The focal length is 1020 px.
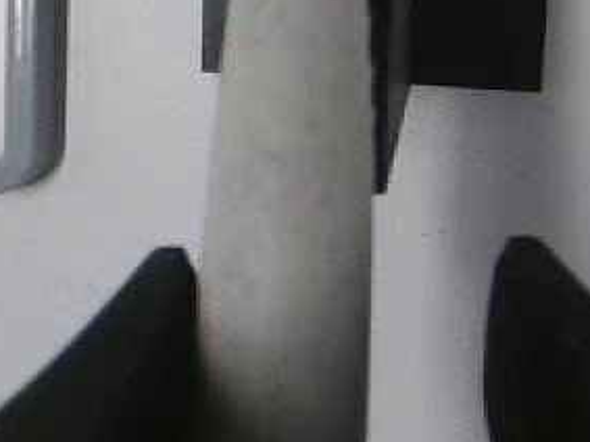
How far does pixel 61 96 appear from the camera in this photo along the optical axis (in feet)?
0.819

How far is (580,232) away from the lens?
0.239m

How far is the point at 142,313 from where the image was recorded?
0.102 m

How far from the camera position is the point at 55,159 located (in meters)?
0.253

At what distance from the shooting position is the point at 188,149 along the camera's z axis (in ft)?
0.813

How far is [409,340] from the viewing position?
25.3cm

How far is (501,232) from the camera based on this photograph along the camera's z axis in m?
0.242

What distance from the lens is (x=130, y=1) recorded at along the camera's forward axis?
0.240 m

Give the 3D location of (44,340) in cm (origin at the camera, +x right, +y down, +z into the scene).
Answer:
(-6.2, 2.9, 26.7)

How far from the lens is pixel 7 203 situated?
25.9 centimetres

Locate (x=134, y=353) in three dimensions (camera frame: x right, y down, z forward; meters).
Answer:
(-0.014, 0.012, 0.095)

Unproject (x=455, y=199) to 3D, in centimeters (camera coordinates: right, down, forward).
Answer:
(3.8, -0.5, 24.1)
